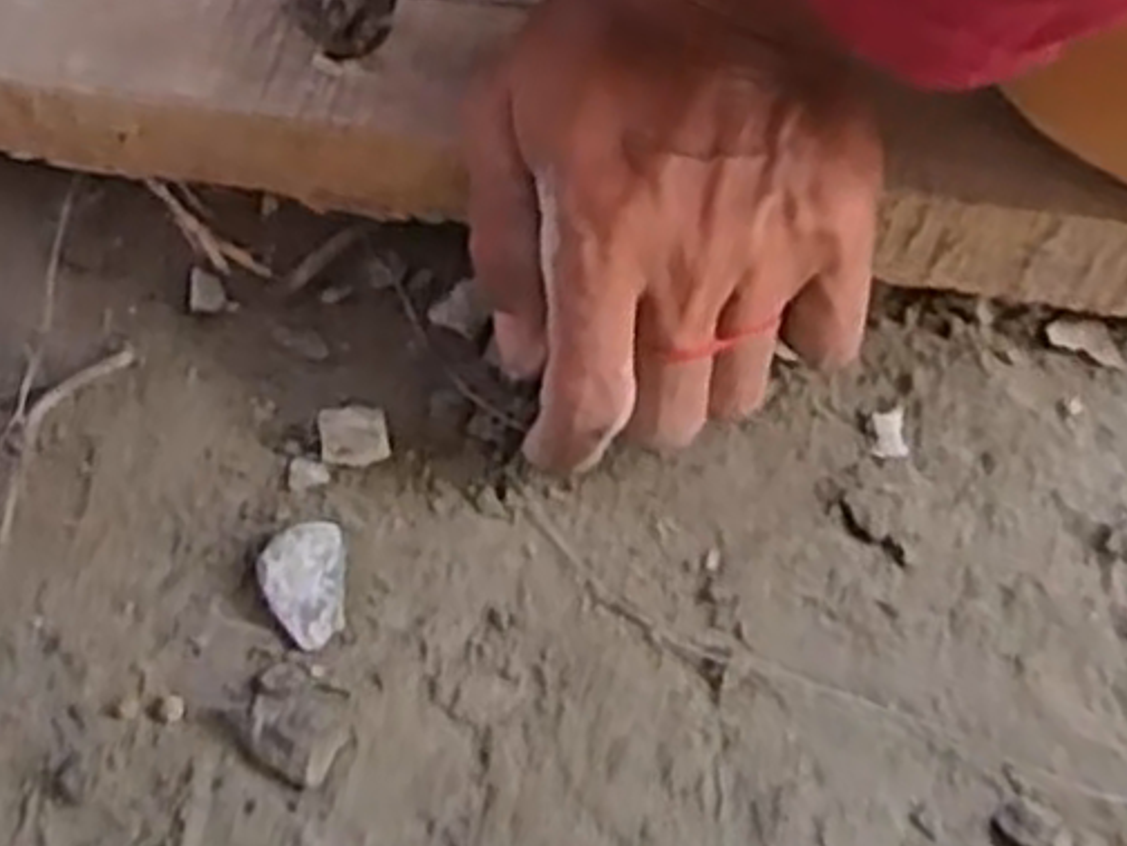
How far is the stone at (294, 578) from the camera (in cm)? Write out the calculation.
Endpoints: (307, 521), (307, 652)
Actual size ~ 3.4 cm
Apparent size = 652 - 521 = 131 px
Focal length ~ 1540 px
Distance from the camera = focal length * actual size / apparent size = 1540 * 3.4 / 131 = 40.0 cm
